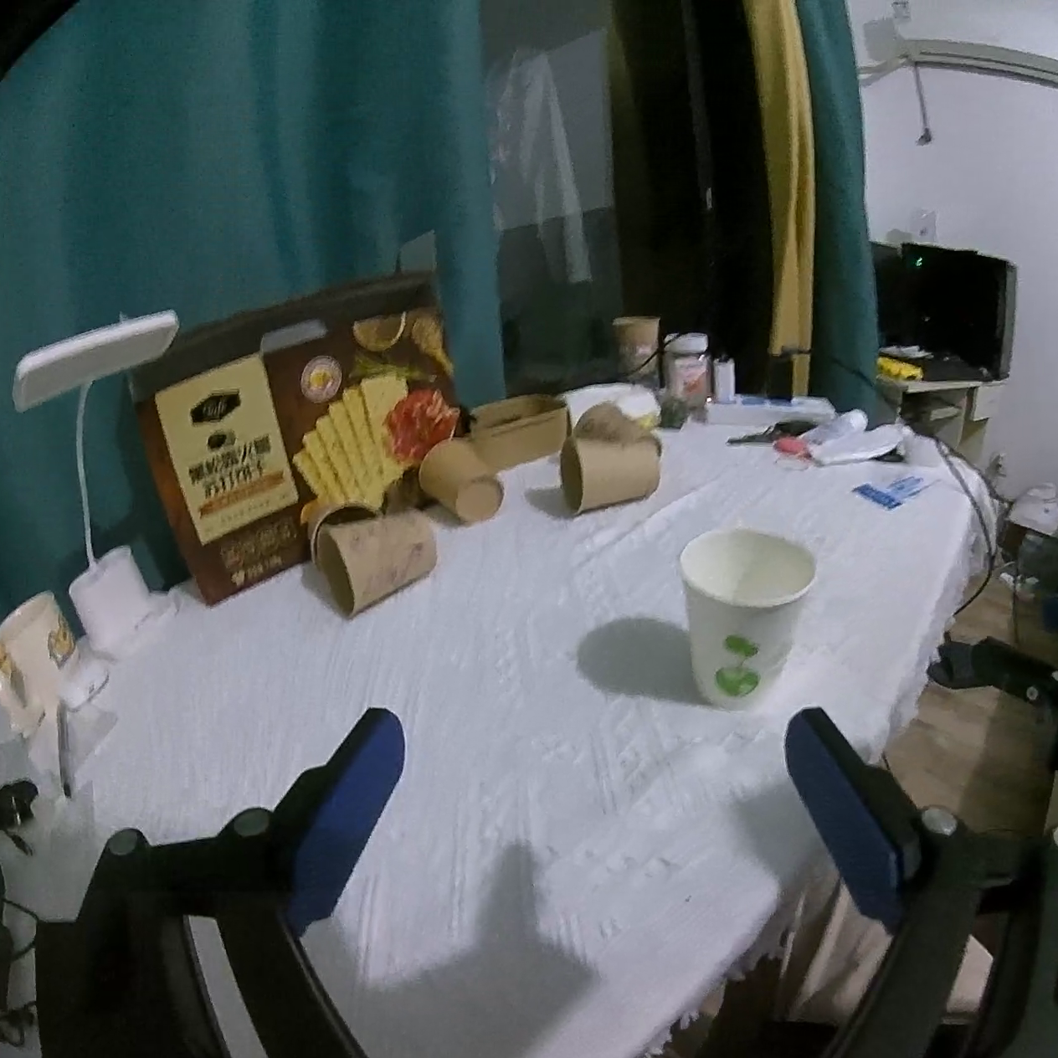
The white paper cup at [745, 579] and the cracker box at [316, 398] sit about 413 mm from each other.
